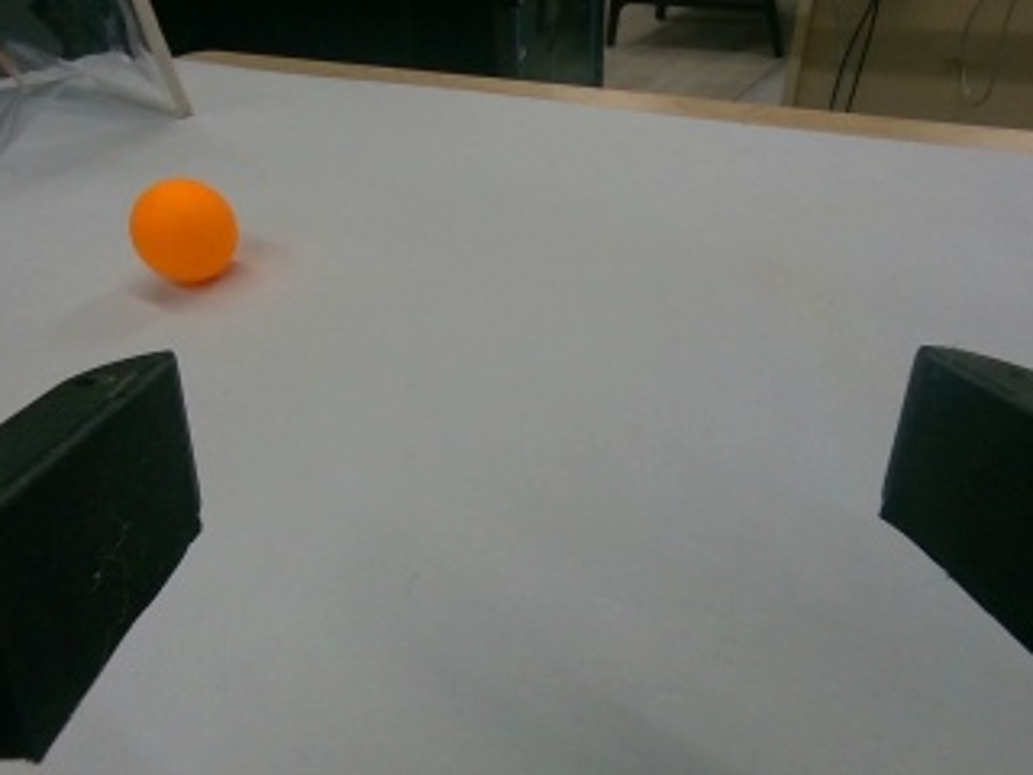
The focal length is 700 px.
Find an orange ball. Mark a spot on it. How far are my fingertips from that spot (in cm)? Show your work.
Where the fingertips would meet: at (545, 428), depth ≈ 11.2 cm
Orange ball: at (185, 227), depth ≈ 26.6 cm
Ahead = object depth - fingertip depth = 26.6 - 11.2 = 15.4 cm
Right of the fingertips ≈ -12.4 cm
Down from the fingertips ≈ -6.7 cm
Distance = sqrt(ahead^2 + right^2 + down^2) = sqrt(15.4^2 + (-12.4)^2 + (-6.7)^2) = 20.9 cm
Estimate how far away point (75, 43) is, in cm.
53.4
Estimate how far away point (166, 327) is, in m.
0.262
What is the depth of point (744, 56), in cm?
268.0
